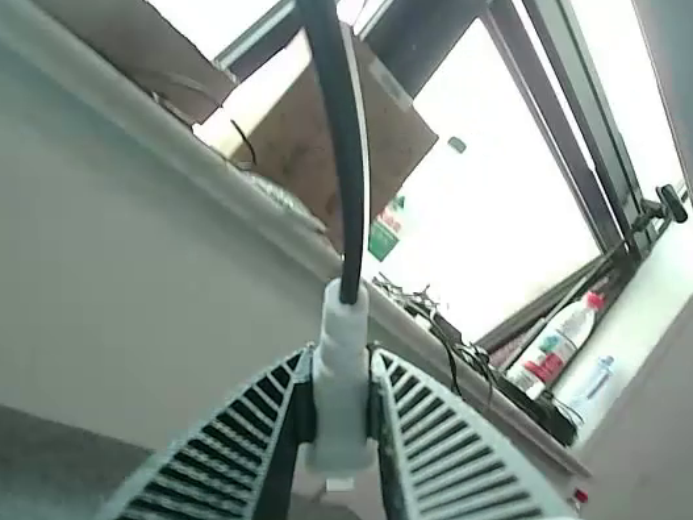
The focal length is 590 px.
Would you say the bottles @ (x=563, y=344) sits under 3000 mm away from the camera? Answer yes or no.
yes
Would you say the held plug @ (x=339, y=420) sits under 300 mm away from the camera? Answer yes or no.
yes
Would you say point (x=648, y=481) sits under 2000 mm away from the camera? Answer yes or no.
yes
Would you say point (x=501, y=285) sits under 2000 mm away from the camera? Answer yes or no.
yes
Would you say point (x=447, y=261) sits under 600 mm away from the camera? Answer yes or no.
no
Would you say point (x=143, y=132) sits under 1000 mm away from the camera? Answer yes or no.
yes
